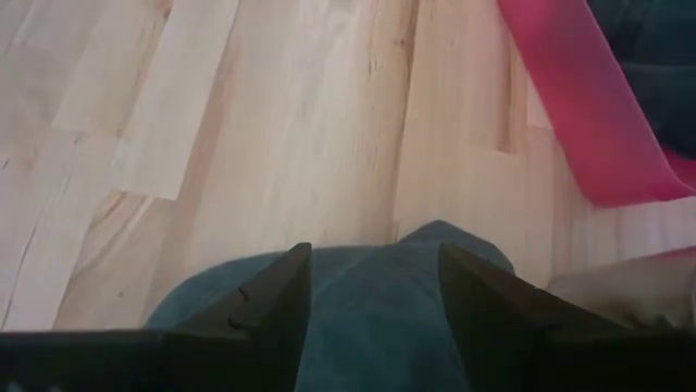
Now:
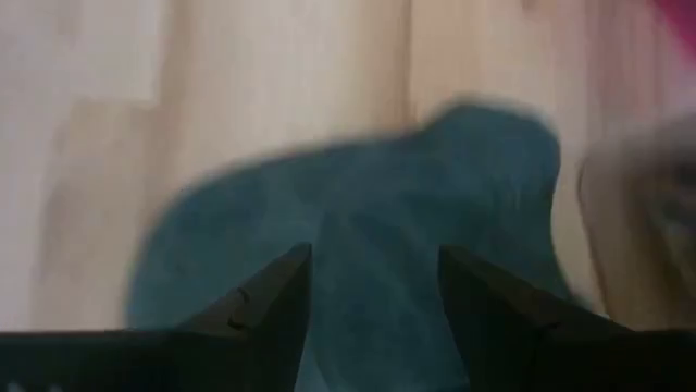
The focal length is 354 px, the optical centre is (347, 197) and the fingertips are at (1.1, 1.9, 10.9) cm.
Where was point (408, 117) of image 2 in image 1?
[390, 235]
